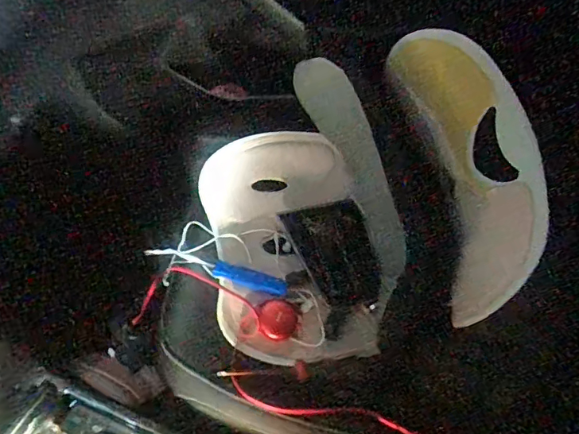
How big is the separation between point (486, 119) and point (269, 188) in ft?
1.063

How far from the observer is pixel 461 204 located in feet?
1.886

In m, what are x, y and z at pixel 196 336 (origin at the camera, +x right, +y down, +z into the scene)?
(-0.117, 0.151, 0.642)

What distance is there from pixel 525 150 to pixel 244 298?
370 mm

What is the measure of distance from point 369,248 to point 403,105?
0.183 meters

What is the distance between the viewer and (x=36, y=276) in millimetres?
692

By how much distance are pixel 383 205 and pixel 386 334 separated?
0.509ft

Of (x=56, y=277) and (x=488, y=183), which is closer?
(x=488, y=183)

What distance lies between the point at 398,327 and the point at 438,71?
29.8 cm

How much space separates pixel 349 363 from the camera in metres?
0.634

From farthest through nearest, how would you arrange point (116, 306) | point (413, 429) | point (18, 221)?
point (116, 306) > point (18, 221) > point (413, 429)

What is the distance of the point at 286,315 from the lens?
64.5 cm

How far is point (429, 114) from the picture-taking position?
1.967 ft

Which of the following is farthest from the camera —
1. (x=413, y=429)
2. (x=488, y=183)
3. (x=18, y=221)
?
(x=18, y=221)

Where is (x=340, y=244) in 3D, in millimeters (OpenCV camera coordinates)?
(67, 36, 673)

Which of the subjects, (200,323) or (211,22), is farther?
(211,22)

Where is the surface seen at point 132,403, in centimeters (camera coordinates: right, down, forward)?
(-22.5, 26.8, 73.3)

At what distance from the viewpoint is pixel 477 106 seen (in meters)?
0.533

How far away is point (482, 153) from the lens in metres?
0.540

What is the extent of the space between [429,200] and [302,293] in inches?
8.37

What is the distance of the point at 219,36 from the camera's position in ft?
2.683

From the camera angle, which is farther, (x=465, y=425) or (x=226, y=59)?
(x=226, y=59)

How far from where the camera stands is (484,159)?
0.538 meters
